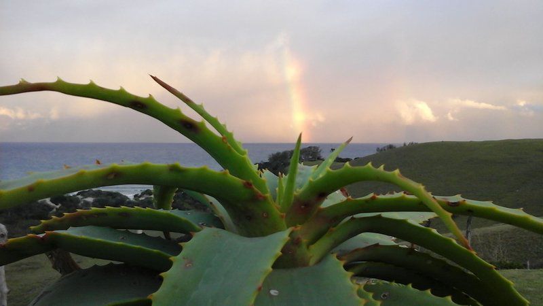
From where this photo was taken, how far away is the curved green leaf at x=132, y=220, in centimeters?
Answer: 121cm.
